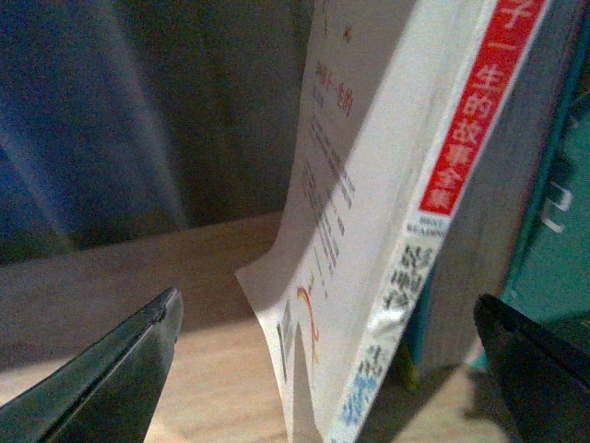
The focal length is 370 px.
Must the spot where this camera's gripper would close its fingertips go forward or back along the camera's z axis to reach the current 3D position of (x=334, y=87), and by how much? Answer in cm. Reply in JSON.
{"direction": "forward", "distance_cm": 2.7}

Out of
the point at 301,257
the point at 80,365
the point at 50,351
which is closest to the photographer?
the point at 80,365

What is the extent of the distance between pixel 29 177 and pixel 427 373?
41.5 centimetres

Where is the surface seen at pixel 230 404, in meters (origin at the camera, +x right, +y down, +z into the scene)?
(-0.034, 0.095, 0.195)

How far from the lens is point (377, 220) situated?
0.280 feet

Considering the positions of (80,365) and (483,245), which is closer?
(80,365)

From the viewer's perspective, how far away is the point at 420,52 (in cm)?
7.2

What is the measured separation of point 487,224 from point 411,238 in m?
0.083

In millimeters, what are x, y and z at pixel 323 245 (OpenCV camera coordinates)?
(10, 7, 130)

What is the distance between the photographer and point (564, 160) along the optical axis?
11.8 cm

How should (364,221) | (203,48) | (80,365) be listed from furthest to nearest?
(203,48)
(364,221)
(80,365)

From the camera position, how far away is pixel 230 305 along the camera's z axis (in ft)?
0.850

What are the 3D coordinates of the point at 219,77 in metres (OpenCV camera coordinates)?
(-0.078, -0.153, 0.380)

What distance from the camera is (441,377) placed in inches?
7.57

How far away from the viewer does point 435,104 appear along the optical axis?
6.6 centimetres

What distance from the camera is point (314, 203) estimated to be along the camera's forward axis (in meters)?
0.145

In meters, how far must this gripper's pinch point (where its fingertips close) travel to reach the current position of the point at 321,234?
0.037

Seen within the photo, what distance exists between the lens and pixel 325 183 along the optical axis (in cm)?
13.1

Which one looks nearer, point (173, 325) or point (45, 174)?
point (173, 325)

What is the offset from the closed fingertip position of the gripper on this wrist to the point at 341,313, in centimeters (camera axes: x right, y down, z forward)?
(0.5, 0.4, 0.4)

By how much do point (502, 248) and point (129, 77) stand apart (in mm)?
354

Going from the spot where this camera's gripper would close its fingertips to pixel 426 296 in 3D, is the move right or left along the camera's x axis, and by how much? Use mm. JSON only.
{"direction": "right", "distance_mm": 46}

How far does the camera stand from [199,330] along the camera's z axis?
242mm

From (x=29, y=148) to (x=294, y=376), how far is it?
364mm

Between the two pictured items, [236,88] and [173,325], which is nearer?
[173,325]

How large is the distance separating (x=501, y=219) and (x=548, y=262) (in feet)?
0.074

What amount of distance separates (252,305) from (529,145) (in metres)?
0.188
